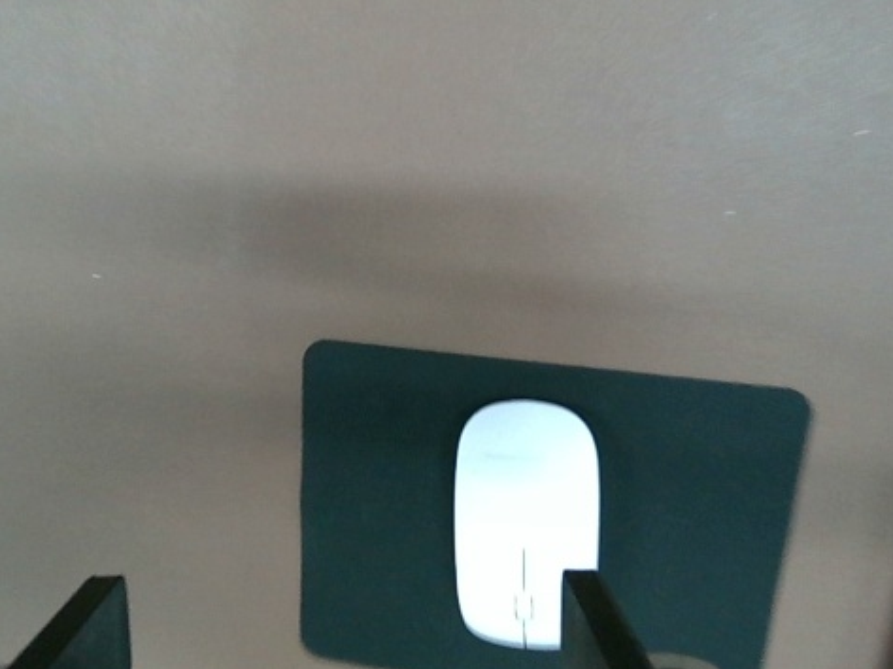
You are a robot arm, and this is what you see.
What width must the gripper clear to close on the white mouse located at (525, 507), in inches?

2.3 inches

